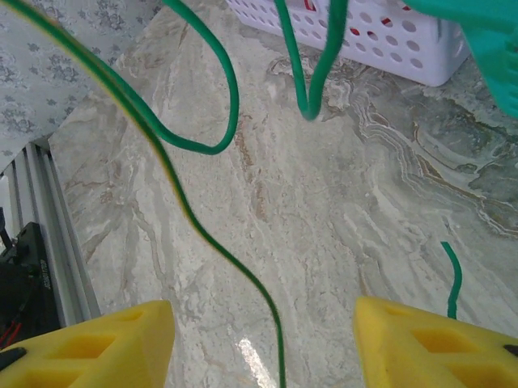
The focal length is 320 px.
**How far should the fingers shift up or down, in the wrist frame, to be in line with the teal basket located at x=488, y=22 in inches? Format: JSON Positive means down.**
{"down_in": -3.1}

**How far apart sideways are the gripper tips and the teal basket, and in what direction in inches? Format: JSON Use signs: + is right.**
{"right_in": 2.8}

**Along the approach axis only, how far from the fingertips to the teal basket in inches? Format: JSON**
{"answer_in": 1.6}

